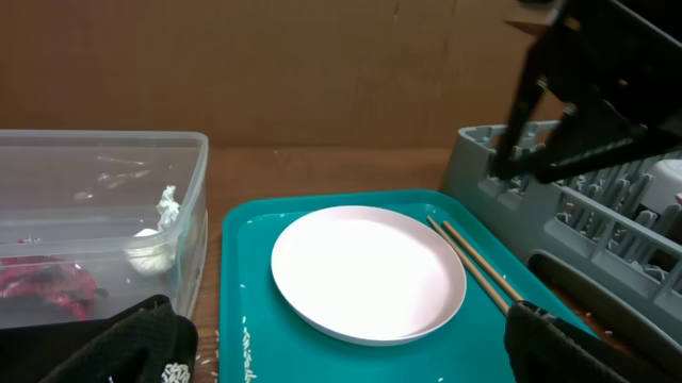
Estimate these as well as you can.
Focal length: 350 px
1. Roughly how far is the plate @ (368, 270) from the rack @ (480, 160) in the actual scene?
20.5 cm
2. Roughly how far is the spot at pixel (422, 175) from the spot at pixel (126, 233) in the actual scene?
41.9 cm
3. Roughly how far is the spot at pixel (87, 271) from the spot at pixel (82, 254) in the actual scene?
1.5 cm
4. Roughly how far is the spot at pixel (439, 140) from the spot at pixel (605, 64) in the actual scene?
51.7 cm
5. When you look at this photo, can you tell me which of the two, the plate @ (368, 270) or the rack @ (480, 160), is positioned farther away from the camera that took it?
the rack
